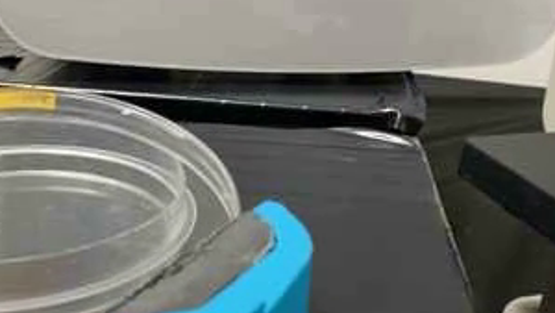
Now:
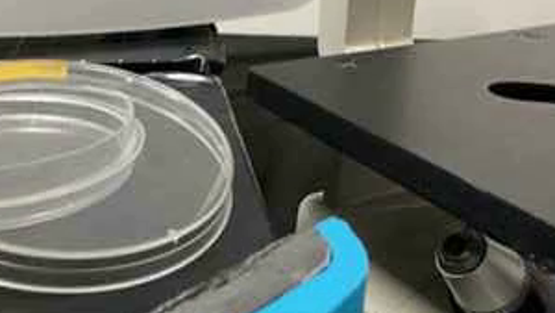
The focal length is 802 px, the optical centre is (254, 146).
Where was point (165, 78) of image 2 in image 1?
[352, 135]
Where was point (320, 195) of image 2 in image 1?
[535, 301]
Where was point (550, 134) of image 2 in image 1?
out of view
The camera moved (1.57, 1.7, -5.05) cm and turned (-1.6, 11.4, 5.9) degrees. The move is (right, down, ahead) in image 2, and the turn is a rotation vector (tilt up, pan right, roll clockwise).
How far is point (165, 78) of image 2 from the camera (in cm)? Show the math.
Same point in image 1: (352, 135)
Lens distortion: small
Without the rotation = (352, 135) rotated by (1.6, -11.4, -5.9) degrees = (189, 111)
Shift in y = 111 - 78 = 33 px
Pixels from centre = 111 - 146 = -35 px
Depth = (focal length · move down - pixels from centre · move ahead) / shift = (802 · 1.7 - (-35) · (-5.05)) / 33 = (1363.4 - 176.75) / 33 = 1186.65 / 33 = 36.0 cm
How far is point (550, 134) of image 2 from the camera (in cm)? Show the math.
Same point in image 1: out of view, so can't triangulate
Depth by eye ≈ 24.4 cm
